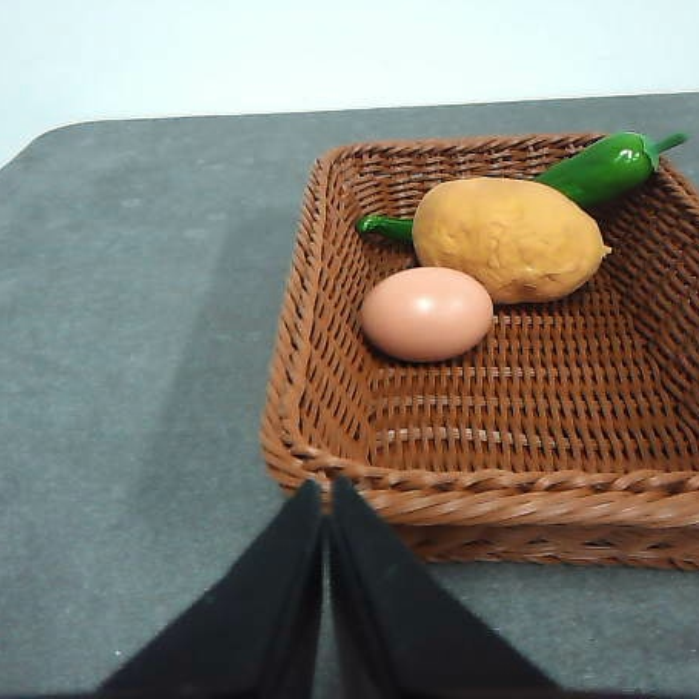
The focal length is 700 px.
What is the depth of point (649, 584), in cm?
23.7
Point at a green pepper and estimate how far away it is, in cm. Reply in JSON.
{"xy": [598, 169], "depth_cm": 37.0}
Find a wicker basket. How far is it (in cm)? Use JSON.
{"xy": [329, 421], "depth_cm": 25.4}
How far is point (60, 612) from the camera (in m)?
0.239
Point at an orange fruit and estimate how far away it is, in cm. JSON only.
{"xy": [509, 238], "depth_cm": 32.6}
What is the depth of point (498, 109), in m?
0.681
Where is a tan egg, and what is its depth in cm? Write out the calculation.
Position in the image: (424, 314)
Edges: (360, 314), (493, 314)
Size in pixels = 493 - 360 = 133 px
Actual size ~ 6.0 cm
Depth = focal length * actual size / size in pixels = 700 * 6.0 / 133 = 31.6 cm
